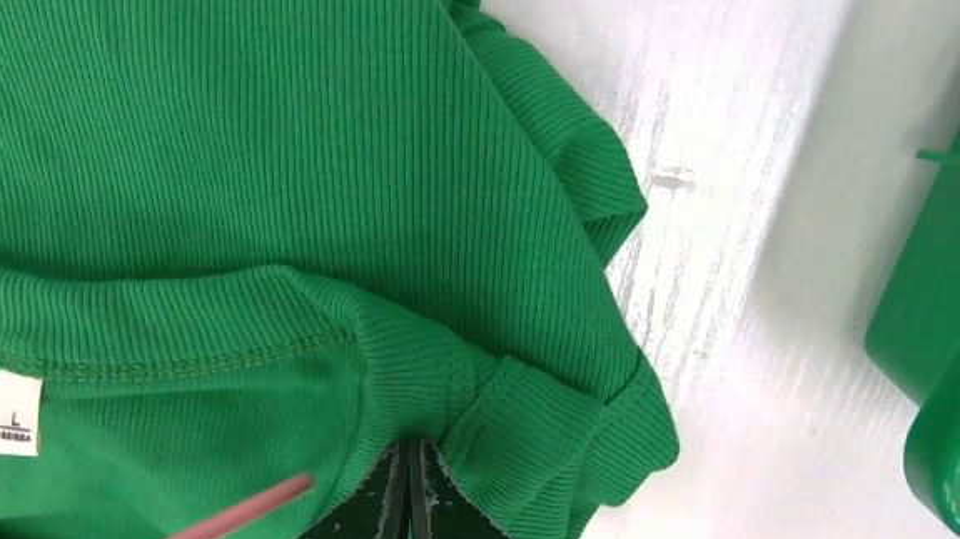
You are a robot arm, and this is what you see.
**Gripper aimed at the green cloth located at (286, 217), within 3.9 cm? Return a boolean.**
false

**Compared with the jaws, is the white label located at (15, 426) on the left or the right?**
left

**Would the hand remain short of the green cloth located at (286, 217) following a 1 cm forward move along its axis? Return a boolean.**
true

